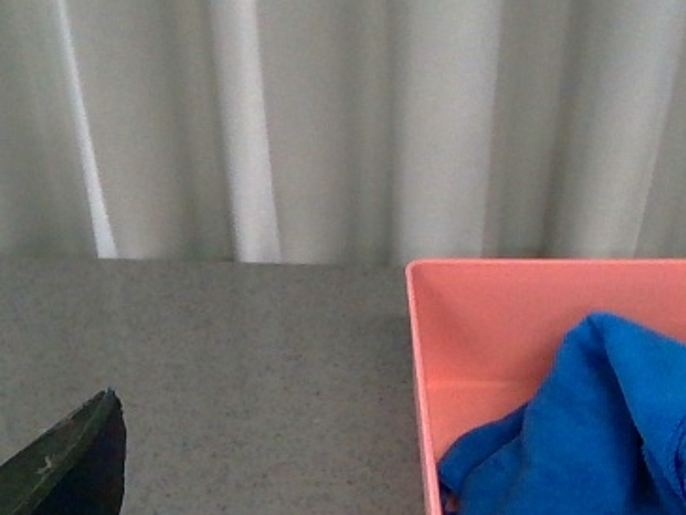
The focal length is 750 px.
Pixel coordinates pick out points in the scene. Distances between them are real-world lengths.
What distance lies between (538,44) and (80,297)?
450 millimetres

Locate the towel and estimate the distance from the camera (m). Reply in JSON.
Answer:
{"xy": [626, 502], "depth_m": 0.407}

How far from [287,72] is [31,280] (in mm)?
303

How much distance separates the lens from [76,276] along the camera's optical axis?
696mm

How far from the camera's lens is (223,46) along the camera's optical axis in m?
0.627

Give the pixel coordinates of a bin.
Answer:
[428,410]

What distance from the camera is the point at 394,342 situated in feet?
1.979

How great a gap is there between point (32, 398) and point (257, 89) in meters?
0.298

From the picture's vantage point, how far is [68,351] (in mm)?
596

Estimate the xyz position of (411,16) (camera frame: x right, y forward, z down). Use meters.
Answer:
(0.056, 0.605, -0.196)

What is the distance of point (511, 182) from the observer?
0.681 meters

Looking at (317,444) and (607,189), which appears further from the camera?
(607,189)

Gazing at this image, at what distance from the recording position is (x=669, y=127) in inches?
24.68

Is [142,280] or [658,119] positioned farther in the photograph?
[142,280]

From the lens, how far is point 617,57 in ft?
1.973

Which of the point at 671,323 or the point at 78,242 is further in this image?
the point at 78,242

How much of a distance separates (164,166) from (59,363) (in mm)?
208

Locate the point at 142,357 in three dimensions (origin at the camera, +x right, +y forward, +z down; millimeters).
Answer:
(-156, 590, 78)

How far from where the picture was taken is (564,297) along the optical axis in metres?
0.532
